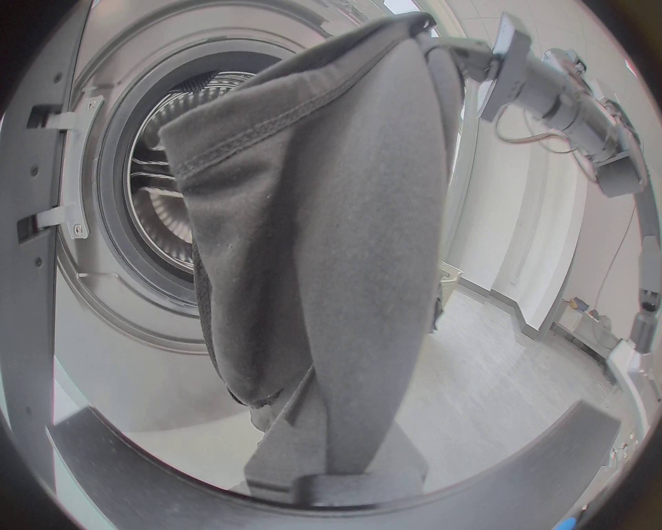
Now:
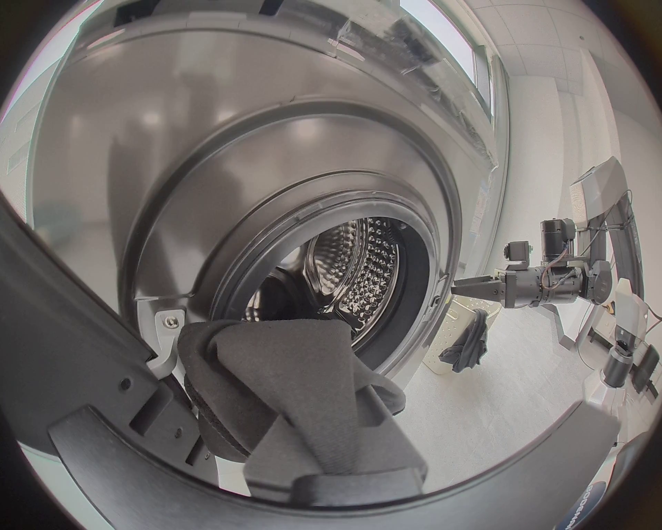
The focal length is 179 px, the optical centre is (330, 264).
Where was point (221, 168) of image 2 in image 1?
out of view
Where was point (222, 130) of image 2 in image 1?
out of view
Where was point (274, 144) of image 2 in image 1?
out of view
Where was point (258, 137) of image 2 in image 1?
out of view
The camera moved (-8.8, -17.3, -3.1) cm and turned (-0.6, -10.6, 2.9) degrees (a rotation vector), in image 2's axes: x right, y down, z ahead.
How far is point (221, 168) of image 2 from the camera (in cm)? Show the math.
Same point in image 1: out of view, so can't triangulate
Estimated depth: about 8.5 cm
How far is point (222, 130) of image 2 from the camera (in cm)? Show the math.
Same point in image 1: out of view, so can't triangulate
Estimated depth: about 7.4 cm
